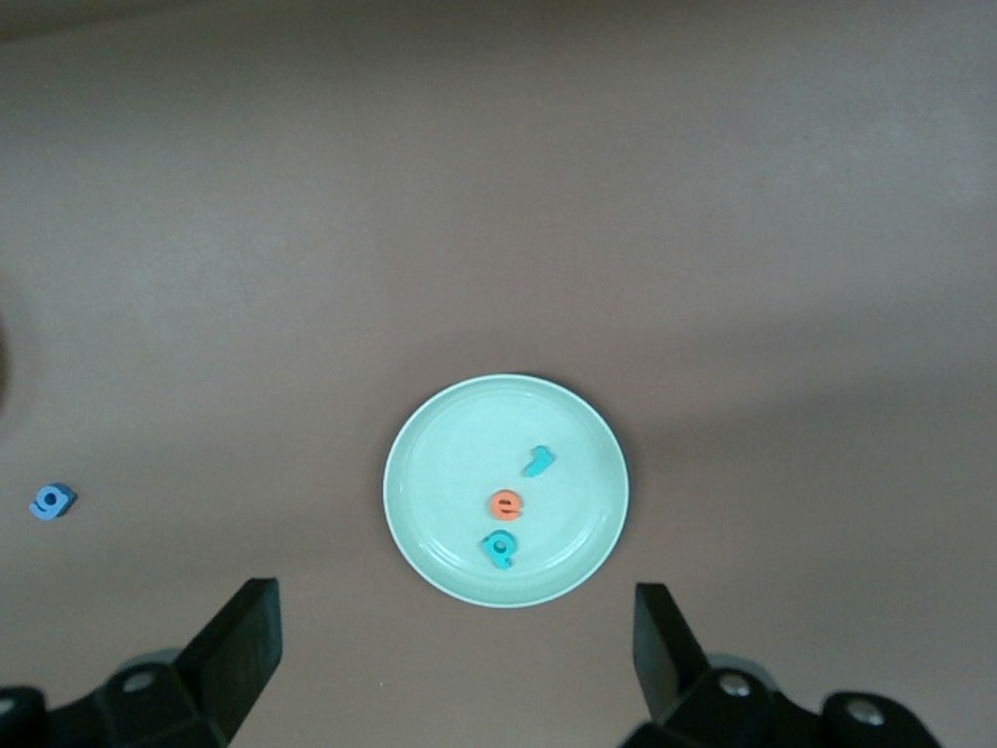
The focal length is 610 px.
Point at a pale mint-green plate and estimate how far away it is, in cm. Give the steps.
Position in the image: (461, 451)
Edge pixels: (384, 490), (627, 490)
Size in pixels = 627 - 384 = 243 px
Real size ≈ 19.8 cm
Depth = focal length * real size / size in pixels = 610 * 19.8 / 243 = 49.7 cm
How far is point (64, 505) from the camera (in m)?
0.513
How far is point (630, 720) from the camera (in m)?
0.543
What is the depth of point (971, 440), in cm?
49.7
